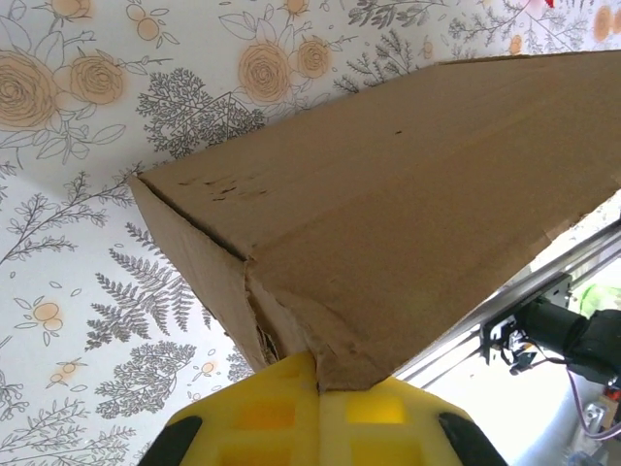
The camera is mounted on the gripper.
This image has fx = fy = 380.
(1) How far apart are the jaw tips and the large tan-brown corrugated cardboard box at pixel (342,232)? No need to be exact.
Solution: 4 cm
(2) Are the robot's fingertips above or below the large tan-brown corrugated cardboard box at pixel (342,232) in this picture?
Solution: below
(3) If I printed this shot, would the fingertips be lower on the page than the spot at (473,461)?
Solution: no
